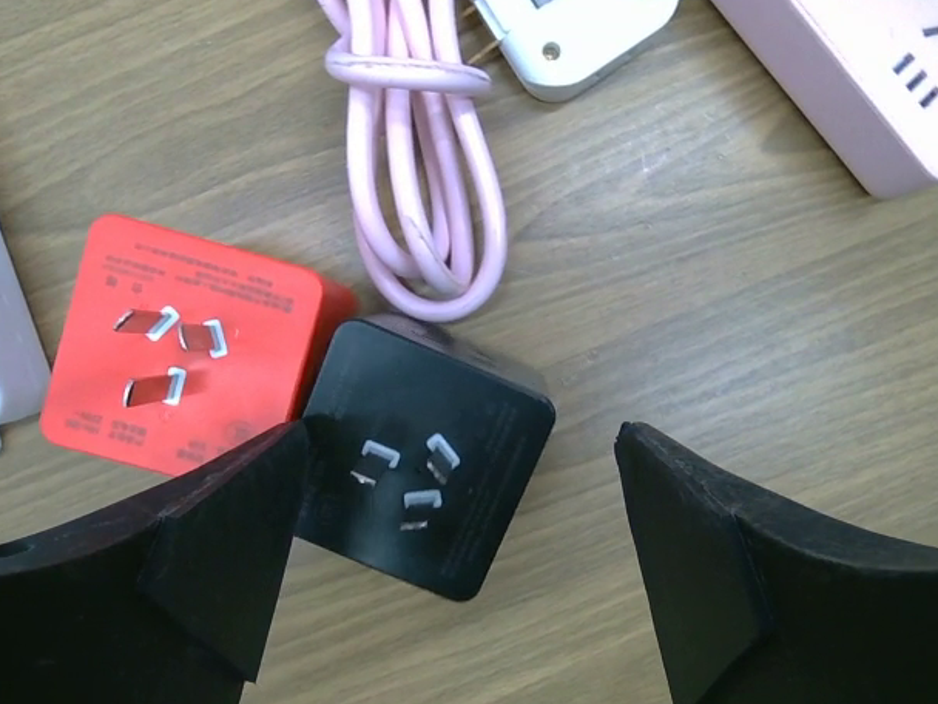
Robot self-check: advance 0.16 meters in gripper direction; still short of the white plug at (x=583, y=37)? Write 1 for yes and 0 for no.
0

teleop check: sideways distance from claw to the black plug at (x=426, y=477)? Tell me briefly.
Looks like 0.009 meters to the left.

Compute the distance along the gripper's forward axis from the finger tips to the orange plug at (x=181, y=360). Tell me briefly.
About 0.011 meters along the axis.

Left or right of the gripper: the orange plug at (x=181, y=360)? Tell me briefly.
Should be left.

